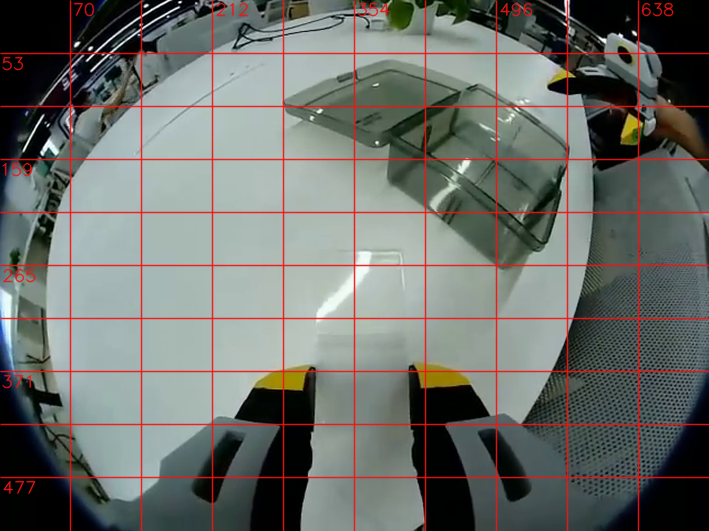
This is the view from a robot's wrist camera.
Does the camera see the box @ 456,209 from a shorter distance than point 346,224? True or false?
True.
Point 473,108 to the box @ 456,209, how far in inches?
6.1 inches.
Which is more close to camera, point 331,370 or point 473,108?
Point 331,370.
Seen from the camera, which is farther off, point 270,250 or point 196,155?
Point 196,155.
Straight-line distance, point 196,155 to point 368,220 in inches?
8.4 inches.
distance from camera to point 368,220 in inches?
6.2 inches.
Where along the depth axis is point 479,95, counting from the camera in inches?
6.8 inches.
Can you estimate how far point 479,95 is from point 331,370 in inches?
11.0 inches.
